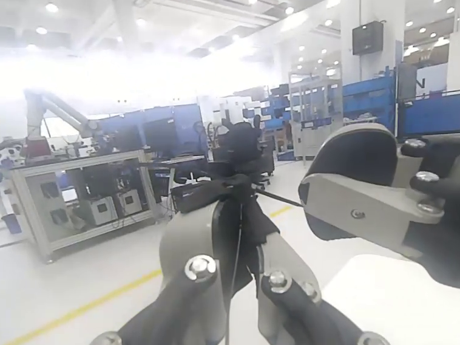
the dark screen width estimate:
0.7 meters
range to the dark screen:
6.3 meters
